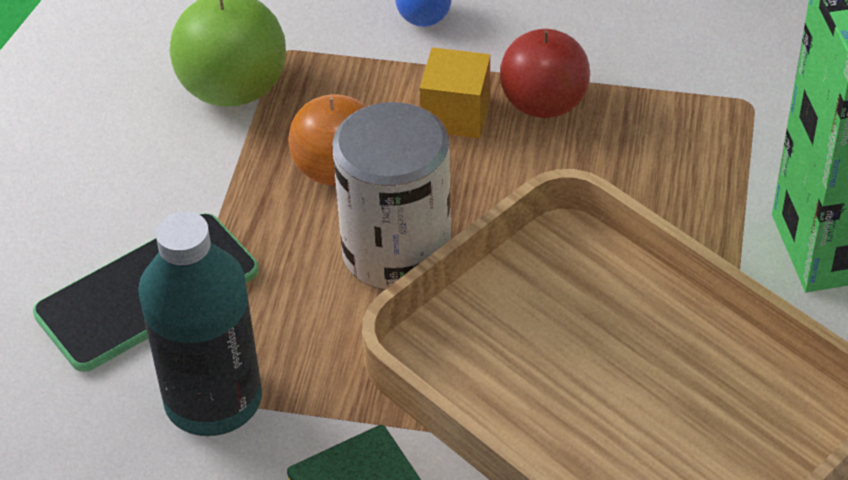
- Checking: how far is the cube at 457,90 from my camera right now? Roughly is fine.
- about 1.3 metres
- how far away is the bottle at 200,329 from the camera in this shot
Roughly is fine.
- about 1.1 metres
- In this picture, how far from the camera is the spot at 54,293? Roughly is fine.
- about 1.2 metres
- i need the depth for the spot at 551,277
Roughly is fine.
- about 1.2 metres
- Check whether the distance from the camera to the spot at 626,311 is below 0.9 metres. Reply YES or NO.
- NO
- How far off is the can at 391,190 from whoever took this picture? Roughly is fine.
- about 1.1 metres
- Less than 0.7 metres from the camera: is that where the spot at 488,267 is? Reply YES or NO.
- NO
